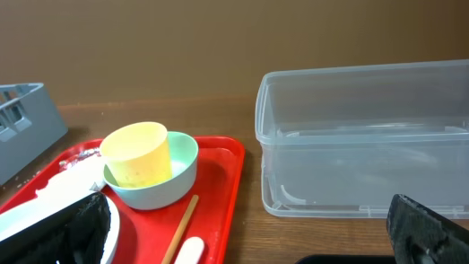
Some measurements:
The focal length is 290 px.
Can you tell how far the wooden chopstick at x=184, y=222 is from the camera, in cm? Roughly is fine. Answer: Somewhere near 32 cm.
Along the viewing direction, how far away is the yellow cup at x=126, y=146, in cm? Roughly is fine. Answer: Depth: 34 cm.
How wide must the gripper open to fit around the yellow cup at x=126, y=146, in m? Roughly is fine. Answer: Around 0.07 m, I'd say.
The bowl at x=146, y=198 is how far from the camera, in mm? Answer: Close to 324 mm.
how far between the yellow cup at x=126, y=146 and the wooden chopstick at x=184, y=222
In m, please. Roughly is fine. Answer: It's about 0.11 m.
